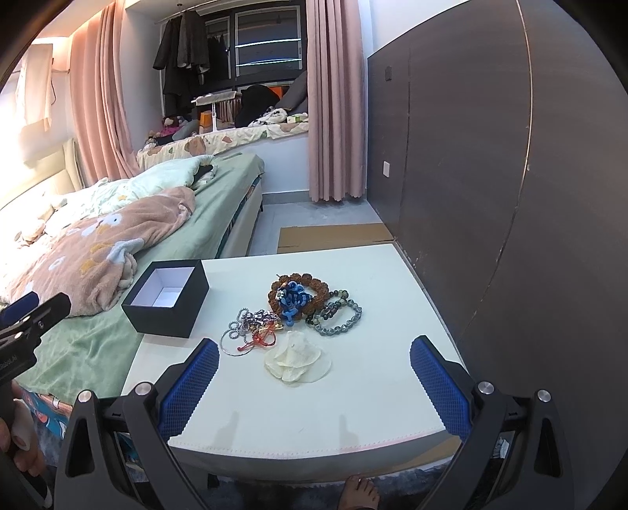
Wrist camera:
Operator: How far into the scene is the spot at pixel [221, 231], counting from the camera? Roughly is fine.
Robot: 0.78 m
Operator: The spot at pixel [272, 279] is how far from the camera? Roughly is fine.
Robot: 0.41 m
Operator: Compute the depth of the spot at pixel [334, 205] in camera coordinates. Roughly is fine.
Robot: 1.85 m
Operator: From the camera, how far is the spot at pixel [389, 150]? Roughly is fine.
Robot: 1.27 m
